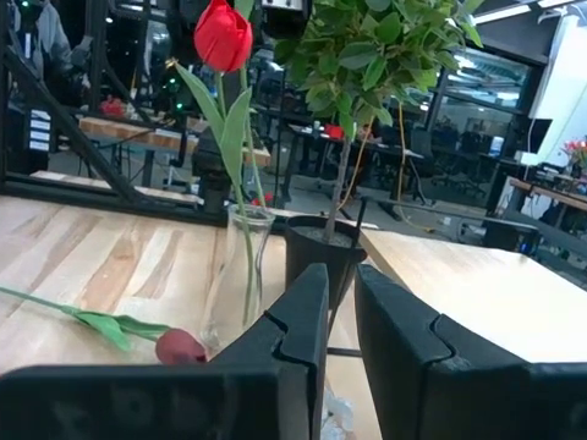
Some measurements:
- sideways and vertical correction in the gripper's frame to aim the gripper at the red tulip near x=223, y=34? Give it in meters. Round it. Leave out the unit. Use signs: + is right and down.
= [-0.07, -0.08]
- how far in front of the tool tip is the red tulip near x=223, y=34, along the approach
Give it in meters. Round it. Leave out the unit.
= 0.21
